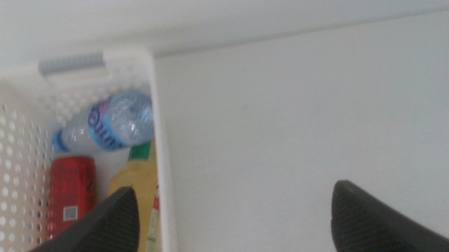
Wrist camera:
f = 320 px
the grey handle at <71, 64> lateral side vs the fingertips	left
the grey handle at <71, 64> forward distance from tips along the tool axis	10.3 inches
